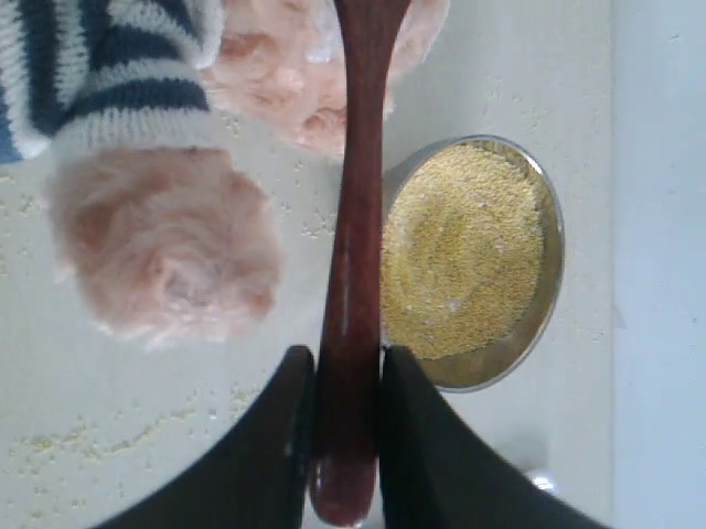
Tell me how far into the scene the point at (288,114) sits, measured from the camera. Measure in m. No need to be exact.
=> 0.18
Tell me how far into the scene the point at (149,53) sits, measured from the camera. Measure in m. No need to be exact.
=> 0.13
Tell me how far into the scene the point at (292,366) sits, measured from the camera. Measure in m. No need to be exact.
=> 0.10
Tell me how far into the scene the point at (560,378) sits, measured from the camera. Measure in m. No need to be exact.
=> 0.45
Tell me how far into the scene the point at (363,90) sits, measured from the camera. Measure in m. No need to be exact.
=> 0.12
